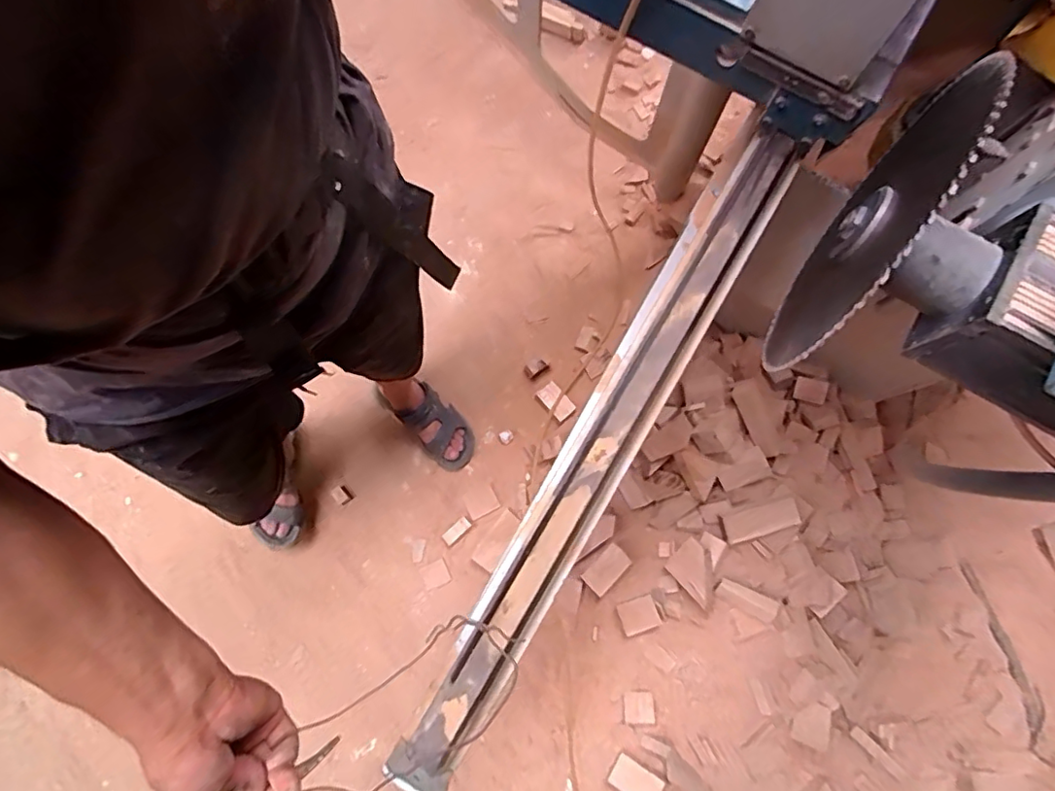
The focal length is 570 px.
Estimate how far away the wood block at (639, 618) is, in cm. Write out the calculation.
Edge pixels: (620, 625), (659, 610)
Physical span: about 8.4 cm
Span in pixels = sqrt((659 - 620)^2 + (625 - 610)^2) = 42 px
Distance from the camera = focal length * physical span / span in pixels = 570 * 8.4 / 42 = 114.0 cm
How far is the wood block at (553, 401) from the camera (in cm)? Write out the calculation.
Edge pixels: (542, 387), (569, 416)
Physical span: about 9.2 cm
Span in pixels = sqrt((569 - 542)^2 + (416 - 387)^2) = 40 px
Distance from the camera = focal length * physical span / span in pixels = 570 * 9.2 / 40 = 131.1 cm
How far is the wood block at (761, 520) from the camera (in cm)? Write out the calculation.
Edge pixels: (724, 529), (798, 509)
Physical span: about 15.5 cm
Span in pixels = sqrt((798 - 724)^2 + (529 - 509)^2) = 77 px
Distance from the camera = focal length * physical span / span in pixels = 570 * 15.5 / 77 = 114.7 cm
